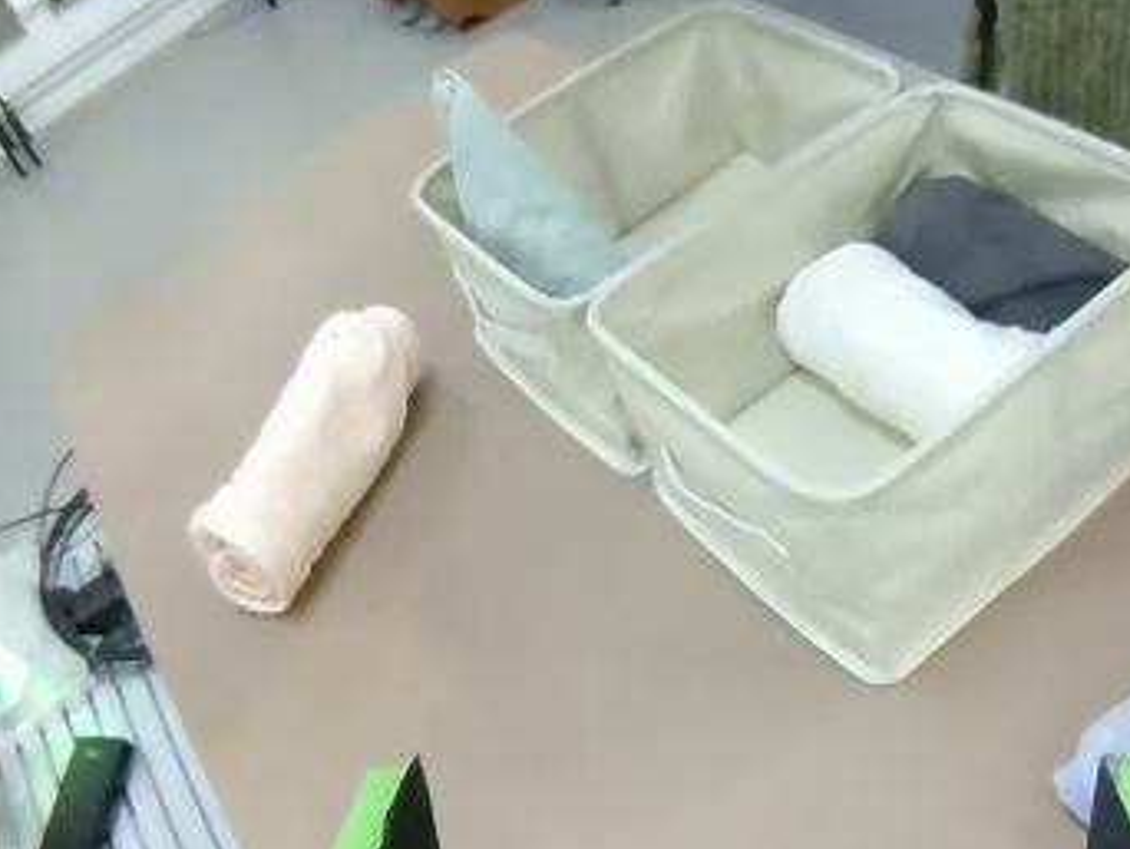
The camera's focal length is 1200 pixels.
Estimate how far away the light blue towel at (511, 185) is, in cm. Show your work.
True size: about 6.6 cm
Edge pixels: (467, 229), (541, 158)
Size in the image = sqrt((541 - 467)^2 + (229 - 158)^2) = 103 px
Distance from the camera = focal length * true size / size in the image = 1200 * 6.6 / 103 = 76.9 cm
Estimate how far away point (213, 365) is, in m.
0.945
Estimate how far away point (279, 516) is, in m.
0.710
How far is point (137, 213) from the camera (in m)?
3.093
